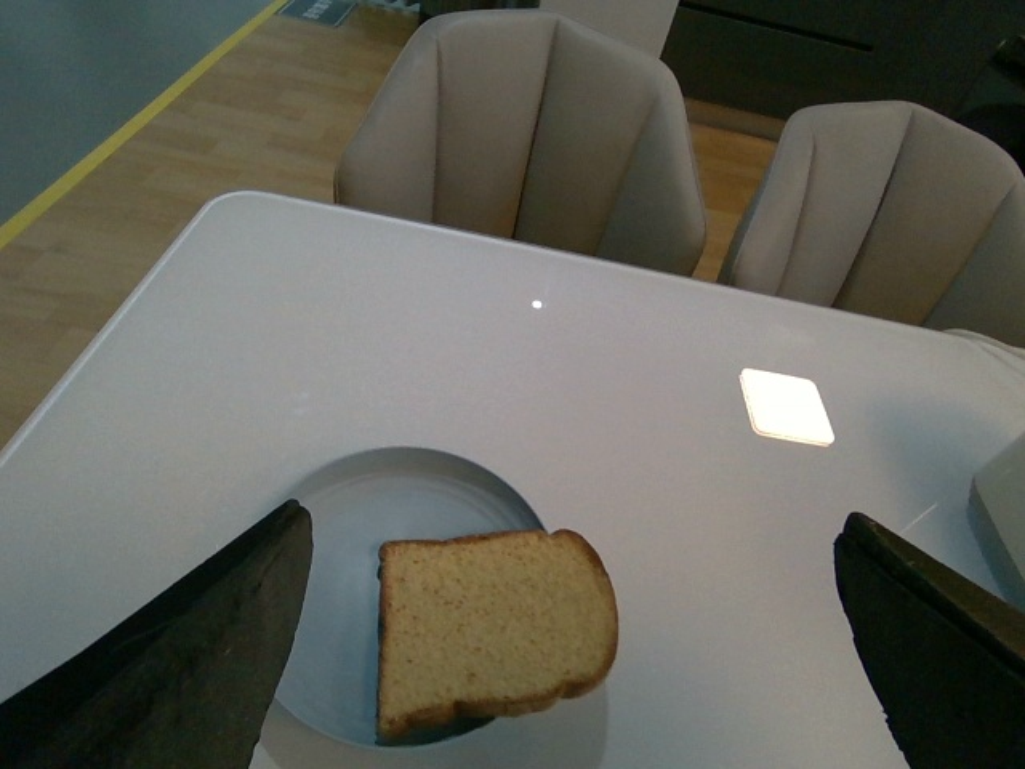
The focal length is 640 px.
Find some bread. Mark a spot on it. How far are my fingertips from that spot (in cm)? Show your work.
Where the fingertips would meet: pixel (567, 527), depth ~ 10.2 cm
Bread: pixel (500, 624), depth ~ 37.6 cm
Forward = object depth - fingertip depth = 37.6 - 10.2 = 27.4 cm
Right of the fingertips ~ -1.5 cm
Down from the fingertips ~ 11.5 cm
Straight-line distance = sqrt(forward**2 + right**2 + down**2) = sqrt(27.4**2 + (-1.5)**2 + 11.5**2) = 29.8 cm
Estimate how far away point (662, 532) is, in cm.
49.7
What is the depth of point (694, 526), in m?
0.508
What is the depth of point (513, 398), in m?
0.576
